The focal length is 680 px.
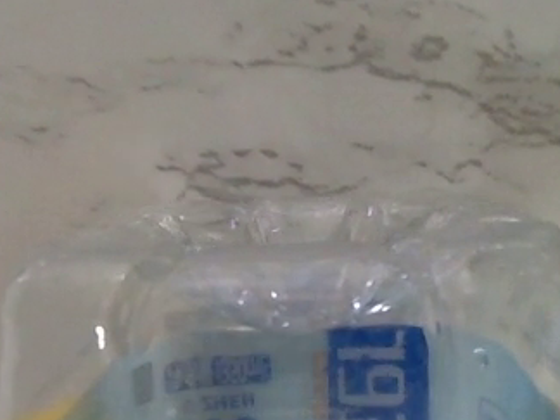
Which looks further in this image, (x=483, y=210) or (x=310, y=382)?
(x=483, y=210)

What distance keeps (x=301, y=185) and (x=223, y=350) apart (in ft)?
0.167

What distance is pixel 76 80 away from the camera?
10.9cm

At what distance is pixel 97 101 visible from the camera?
10.9 cm

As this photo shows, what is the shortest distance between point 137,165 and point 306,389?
0.196ft

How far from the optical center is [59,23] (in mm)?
108

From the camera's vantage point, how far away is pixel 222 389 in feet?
0.201

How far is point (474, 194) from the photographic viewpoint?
0.109 m

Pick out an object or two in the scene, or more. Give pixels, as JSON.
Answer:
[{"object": "clear blue-label bottle", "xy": [310, 388]}]

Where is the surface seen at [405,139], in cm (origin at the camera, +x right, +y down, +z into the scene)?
(2.0, -1.1, 10.9)

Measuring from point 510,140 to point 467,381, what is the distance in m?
0.058

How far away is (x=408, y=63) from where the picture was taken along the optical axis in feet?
0.354

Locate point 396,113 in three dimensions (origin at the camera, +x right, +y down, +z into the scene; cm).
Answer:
(1.9, -1.5, 10.8)

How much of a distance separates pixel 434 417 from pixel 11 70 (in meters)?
0.085

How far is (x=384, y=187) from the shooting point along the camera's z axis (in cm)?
10.9

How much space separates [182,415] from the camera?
6.1 centimetres

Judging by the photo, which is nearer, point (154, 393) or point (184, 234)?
point (154, 393)
